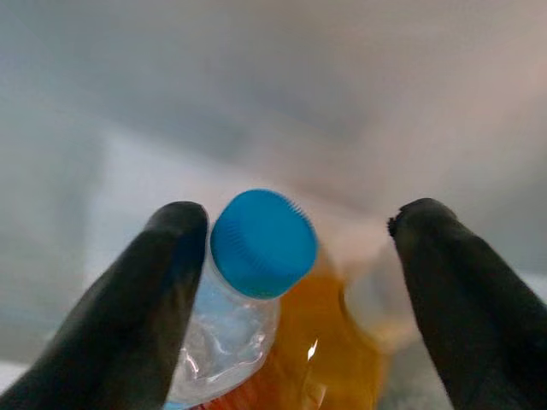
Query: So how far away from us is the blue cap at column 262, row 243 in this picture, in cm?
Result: 9.2 centimetres
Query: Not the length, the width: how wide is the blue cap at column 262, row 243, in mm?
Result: 30 millimetres
